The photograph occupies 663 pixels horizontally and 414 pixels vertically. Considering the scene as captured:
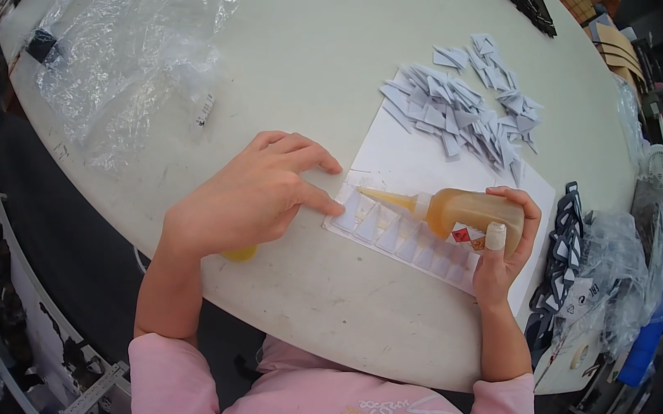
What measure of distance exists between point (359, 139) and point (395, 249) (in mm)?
136

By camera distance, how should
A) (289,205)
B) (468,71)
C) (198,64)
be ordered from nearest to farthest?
1. (289,205)
2. (198,64)
3. (468,71)

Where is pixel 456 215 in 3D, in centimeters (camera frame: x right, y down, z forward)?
(12.0, 0.9, 22.2)

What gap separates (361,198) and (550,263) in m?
0.375

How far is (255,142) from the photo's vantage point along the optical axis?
23.2 cm

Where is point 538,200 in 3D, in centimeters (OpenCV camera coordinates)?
(35.9, -0.7, 33.1)

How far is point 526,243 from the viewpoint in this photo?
0.205m

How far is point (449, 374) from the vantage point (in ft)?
0.984

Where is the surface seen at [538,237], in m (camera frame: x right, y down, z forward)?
(0.365, 0.059, 0.335)

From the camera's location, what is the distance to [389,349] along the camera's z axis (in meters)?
0.288

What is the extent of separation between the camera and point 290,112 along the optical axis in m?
0.278

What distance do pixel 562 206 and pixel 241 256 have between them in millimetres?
550

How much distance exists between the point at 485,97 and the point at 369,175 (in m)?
0.242

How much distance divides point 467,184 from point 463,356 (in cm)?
26.7

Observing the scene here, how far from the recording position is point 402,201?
261 mm

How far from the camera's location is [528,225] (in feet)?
0.660

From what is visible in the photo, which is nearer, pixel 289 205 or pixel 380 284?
pixel 289 205

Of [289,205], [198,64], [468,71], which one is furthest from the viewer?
[468,71]

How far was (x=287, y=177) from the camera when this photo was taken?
19.6 cm

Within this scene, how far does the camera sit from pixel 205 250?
0.589 ft

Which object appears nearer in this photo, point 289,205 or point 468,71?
point 289,205

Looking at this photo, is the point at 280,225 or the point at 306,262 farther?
the point at 306,262

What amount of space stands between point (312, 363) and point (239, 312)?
16.0 cm
